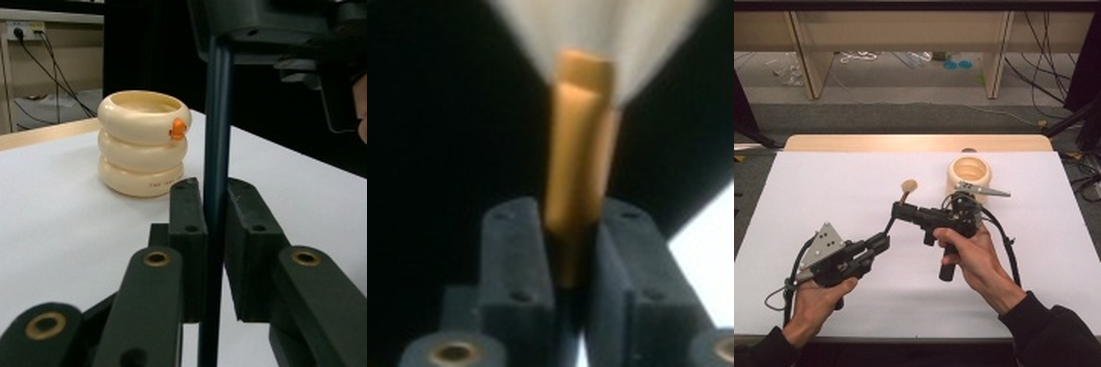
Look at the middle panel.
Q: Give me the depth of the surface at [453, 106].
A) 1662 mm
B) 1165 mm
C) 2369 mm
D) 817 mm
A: B)
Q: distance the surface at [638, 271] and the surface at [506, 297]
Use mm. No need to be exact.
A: 18 mm
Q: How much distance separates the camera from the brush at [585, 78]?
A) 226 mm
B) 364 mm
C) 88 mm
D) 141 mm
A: C)
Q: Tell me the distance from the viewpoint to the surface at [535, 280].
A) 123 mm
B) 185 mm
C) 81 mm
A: C)
